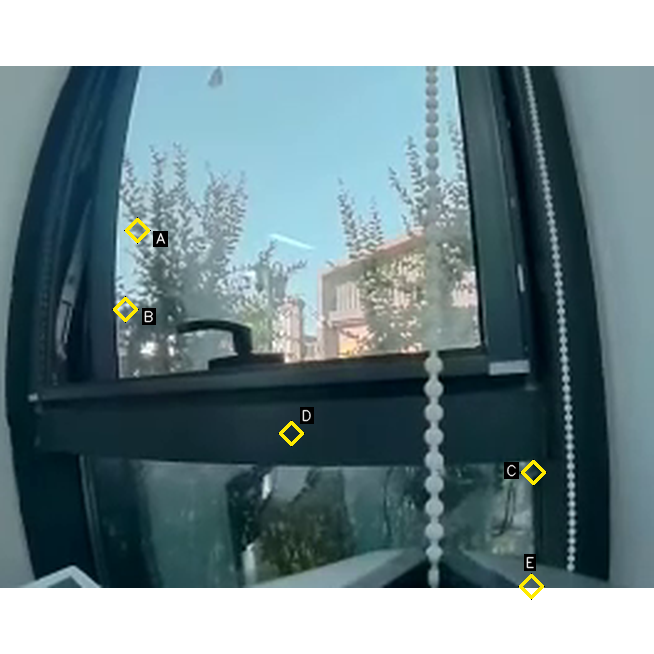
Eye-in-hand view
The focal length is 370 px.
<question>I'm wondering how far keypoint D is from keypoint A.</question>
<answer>~46.0 centimeters</answer>
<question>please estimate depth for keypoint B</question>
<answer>~61.7 centimeters</answer>
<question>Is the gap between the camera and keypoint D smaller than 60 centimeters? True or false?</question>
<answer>true</answer>
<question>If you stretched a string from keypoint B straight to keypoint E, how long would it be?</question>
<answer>~67.4 centimeters</answer>
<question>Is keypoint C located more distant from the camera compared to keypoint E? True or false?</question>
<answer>true</answer>
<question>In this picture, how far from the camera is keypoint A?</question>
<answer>~61.5 centimeters</answer>
